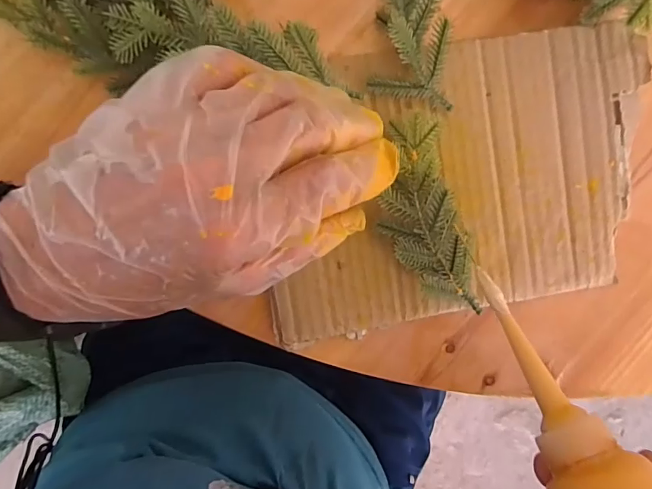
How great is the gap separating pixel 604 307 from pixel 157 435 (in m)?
0.349

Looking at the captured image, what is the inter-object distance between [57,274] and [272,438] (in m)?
0.258

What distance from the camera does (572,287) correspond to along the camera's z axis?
29.8 cm

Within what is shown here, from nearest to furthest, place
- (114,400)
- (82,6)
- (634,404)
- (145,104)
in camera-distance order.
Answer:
(145,104), (82,6), (114,400), (634,404)

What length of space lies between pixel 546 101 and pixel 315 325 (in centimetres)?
20.4

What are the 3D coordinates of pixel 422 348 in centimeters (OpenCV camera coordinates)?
(6.4, 6.8, 29.6)

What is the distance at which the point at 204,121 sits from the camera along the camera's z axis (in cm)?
15.7

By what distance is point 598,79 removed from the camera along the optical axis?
0.286 metres

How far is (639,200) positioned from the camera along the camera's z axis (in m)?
0.301

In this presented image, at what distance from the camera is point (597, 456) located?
175 mm

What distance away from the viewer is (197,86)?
0.532 feet

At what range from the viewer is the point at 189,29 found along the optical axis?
0.239 metres

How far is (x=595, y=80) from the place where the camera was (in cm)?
28.6

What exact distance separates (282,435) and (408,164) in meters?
0.251

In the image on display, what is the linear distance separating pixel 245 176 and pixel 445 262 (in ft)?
0.532

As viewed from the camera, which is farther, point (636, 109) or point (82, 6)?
point (636, 109)

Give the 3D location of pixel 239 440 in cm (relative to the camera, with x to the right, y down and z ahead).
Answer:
(-6.7, 15.5, 36.2)

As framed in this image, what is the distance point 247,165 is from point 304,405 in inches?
12.62

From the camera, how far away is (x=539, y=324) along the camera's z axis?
11.74 inches

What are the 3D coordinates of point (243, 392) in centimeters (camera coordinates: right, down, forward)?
(-7.2, 13.0, 40.2)

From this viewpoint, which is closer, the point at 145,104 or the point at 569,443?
the point at 145,104

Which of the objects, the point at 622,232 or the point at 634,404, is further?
the point at 634,404

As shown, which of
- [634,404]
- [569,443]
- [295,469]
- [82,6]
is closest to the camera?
[569,443]
